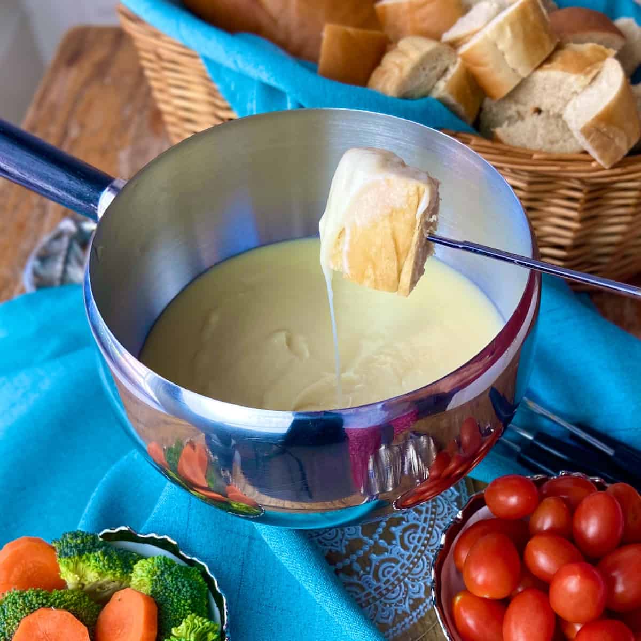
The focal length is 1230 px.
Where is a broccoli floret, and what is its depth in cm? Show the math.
Location: (93, 564)
Opposite edges: (53, 545), (129, 580)
Size in the image = √((129 - 53)² + (580 - 545)²) = 84 px
True size ≈ 3.2 cm
Distance = focal length × true size / size in the image = 1230 × 3.2 / 84 = 46.9 cm
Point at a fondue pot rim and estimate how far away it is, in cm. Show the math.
Location: (275, 415)
Opposite edges: (102, 351), (538, 294)
Size in the image = √((538 - 102)² + (351 - 294)²) = 440 px
True size ≈ 15.0 cm
Distance = focal length × true size / size in the image = 1230 × 15.0 / 440 = 41.9 cm
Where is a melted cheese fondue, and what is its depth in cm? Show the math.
Location: (294, 338)
Opposite edges: (148, 336), (502, 326)
Size in the image = √((502 - 148)² + (336 - 326)²) = 354 px
True size ≈ 15.0 cm
Distance = focal length × true size / size in the image = 1230 × 15.0 / 354 = 52.1 cm
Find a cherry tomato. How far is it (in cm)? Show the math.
Location: (485, 529)
Opposite edges: (454, 547), (526, 524)
Size in the image = √((526 - 454)² + (547 - 524)²) = 76 px
True size ≈ 3.0 cm
Distance = focal length × true size / size in the image = 1230 × 3.0 / 76 = 48.6 cm
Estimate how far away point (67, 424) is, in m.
0.58
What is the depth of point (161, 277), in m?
0.55
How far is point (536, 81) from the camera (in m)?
0.64
